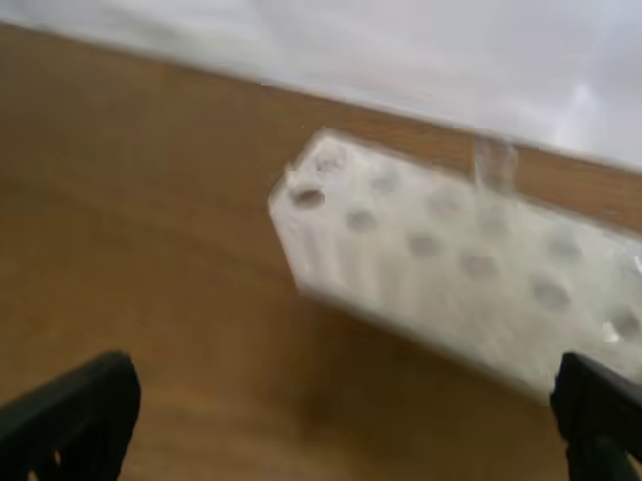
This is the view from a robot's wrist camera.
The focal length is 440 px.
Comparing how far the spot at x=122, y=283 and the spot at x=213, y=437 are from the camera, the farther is the spot at x=122, y=283.
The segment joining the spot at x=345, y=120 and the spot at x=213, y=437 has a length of 260 mm.
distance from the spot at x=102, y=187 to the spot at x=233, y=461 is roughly 241 mm
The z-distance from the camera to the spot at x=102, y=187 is 362 mm.
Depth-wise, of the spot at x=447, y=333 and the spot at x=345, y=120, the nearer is the spot at x=447, y=333.
